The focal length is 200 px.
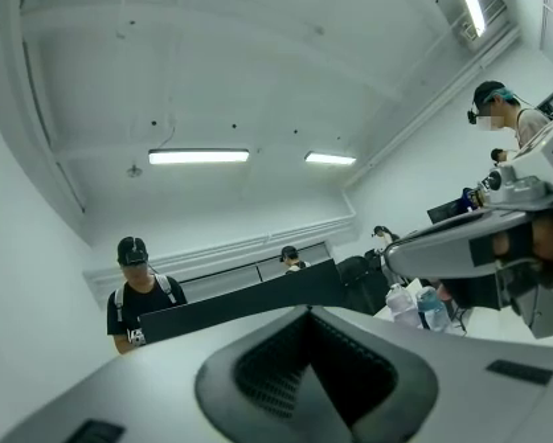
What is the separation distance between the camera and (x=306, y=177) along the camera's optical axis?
14.496 ft

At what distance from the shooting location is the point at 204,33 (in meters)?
1.427

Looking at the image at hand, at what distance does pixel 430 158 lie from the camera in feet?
9.480

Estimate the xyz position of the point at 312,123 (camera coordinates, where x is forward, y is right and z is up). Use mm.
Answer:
(3116, 599, 1682)

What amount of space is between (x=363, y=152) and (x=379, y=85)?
1.756 metres

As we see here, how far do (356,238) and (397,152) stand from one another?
2.332 metres

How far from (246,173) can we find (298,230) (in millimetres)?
1451

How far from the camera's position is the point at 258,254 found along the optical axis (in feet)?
12.099

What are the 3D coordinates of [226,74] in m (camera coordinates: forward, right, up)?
(1.997, -0.631, 1.724)

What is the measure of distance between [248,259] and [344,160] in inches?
102.92

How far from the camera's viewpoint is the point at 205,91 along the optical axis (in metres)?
2.097

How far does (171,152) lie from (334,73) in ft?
7.929

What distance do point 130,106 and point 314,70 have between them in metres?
2.369

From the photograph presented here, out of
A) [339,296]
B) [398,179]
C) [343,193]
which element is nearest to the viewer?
[339,296]

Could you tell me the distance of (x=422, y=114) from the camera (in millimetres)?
2594

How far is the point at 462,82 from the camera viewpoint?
1854 mm

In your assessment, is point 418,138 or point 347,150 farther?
point 347,150

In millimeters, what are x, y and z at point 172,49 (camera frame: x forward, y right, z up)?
(1526, -1124, 1727)

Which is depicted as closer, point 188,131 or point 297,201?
point 188,131

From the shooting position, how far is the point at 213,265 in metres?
3.309

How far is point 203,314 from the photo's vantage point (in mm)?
460

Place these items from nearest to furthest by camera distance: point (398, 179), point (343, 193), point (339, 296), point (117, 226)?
point (339, 296) < point (117, 226) < point (398, 179) < point (343, 193)

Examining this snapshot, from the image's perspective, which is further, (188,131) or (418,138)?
(418,138)
